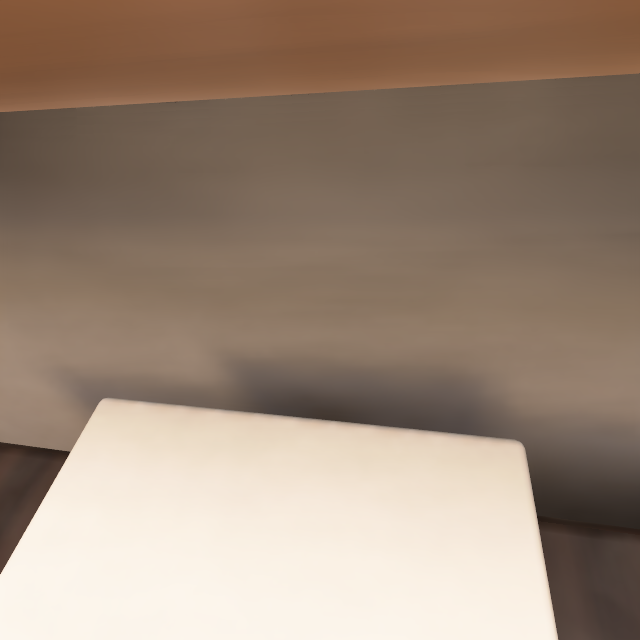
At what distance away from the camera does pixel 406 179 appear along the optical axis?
0.665 feet

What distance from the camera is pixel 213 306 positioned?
0.32 metres

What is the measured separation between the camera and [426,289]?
261 millimetres

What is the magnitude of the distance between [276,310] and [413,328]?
0.352 feet

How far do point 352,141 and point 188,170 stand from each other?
0.313 ft

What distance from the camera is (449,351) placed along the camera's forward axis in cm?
31.0

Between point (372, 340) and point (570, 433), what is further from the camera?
point (570, 433)

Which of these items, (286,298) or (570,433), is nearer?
(286,298)

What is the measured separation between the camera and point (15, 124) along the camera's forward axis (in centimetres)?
21.5

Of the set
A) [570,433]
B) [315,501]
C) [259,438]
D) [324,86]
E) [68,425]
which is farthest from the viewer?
[68,425]

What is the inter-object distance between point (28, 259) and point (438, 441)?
1.084 ft

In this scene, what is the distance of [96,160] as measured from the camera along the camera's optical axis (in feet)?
0.74

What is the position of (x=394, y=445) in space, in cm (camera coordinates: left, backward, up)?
(-3.7, -19.4, -6.3)

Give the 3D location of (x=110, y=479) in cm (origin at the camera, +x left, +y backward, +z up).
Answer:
(10.8, -20.0, -8.2)

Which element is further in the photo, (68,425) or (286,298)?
(68,425)

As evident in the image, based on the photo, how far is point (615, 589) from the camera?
17.0 cm

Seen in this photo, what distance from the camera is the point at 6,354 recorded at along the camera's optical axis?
0.45 metres

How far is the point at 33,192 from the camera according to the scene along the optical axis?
9.90 inches

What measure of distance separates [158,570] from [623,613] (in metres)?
0.20

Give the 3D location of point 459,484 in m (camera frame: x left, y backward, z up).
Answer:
(-0.065, -0.179, -0.076)

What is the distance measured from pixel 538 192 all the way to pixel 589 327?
12.2cm

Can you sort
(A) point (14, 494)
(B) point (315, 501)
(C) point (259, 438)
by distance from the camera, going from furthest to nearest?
1. (A) point (14, 494)
2. (C) point (259, 438)
3. (B) point (315, 501)

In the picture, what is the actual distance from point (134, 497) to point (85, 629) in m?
0.05
